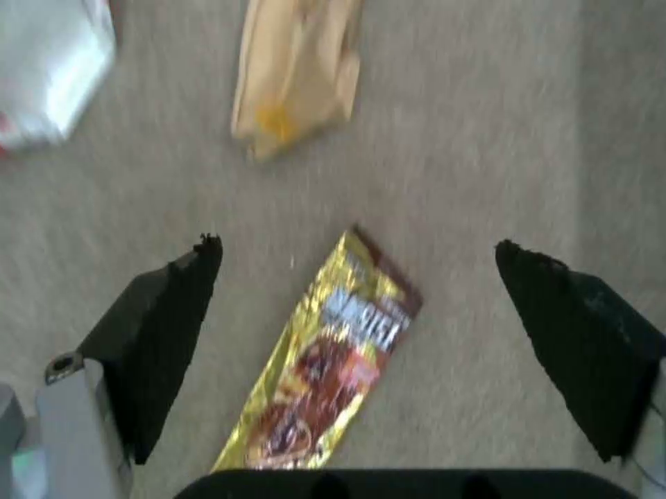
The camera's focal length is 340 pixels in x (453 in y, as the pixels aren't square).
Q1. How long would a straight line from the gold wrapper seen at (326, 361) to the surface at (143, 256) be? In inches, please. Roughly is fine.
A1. Looks like 5 inches.

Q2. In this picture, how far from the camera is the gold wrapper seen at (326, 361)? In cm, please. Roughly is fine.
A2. 24 centimeters or so.

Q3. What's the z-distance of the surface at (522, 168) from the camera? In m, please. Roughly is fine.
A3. About 0.28 meters from the camera.

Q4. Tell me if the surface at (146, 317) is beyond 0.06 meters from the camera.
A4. Yep.

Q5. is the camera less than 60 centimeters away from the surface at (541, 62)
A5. Yep.

